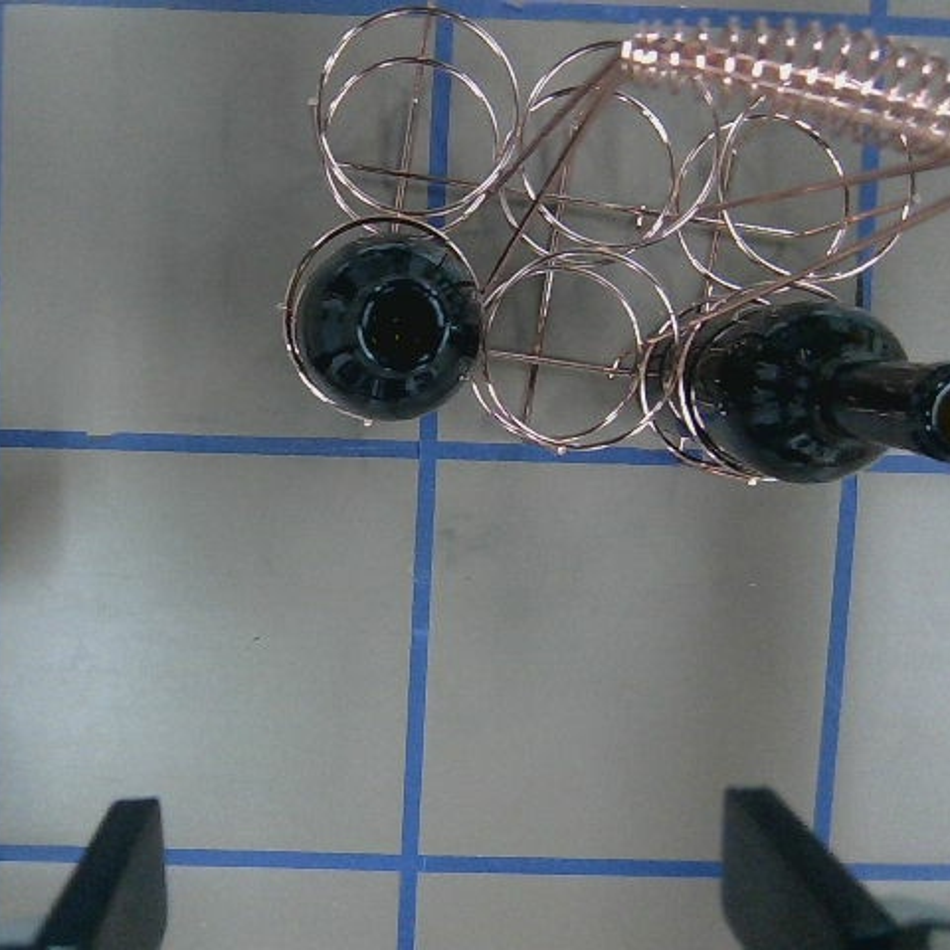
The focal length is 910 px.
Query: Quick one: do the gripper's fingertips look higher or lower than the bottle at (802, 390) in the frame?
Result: lower
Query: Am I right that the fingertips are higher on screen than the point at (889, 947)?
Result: yes
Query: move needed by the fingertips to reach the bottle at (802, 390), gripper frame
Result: right 0.146 m, up 0.073 m, forward 0.181 m
